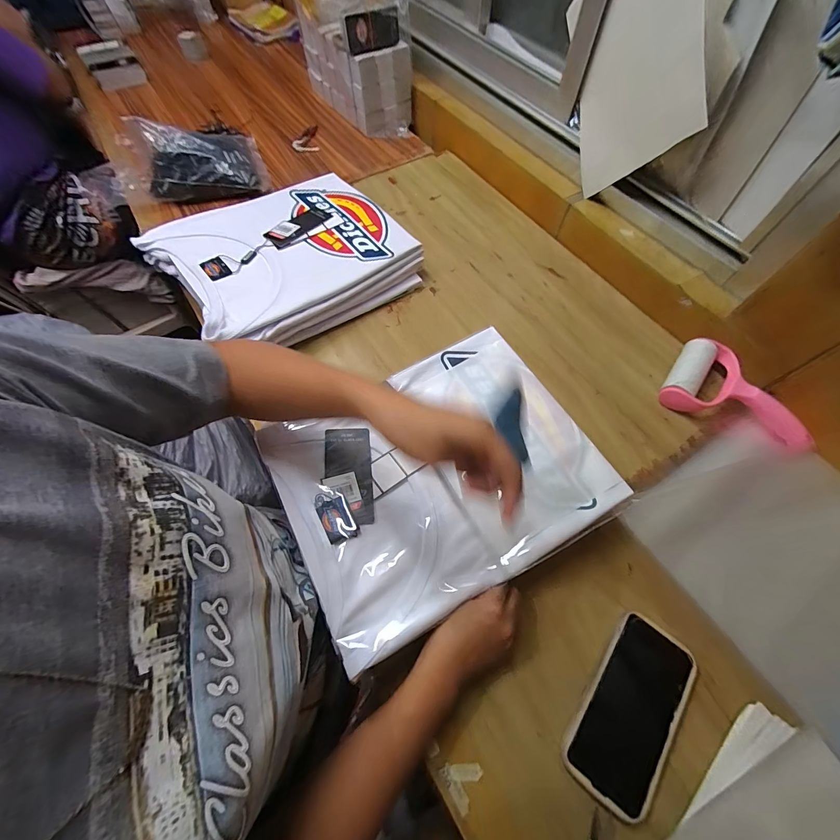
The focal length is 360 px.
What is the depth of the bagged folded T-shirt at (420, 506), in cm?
39.3
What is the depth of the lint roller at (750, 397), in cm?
48.6
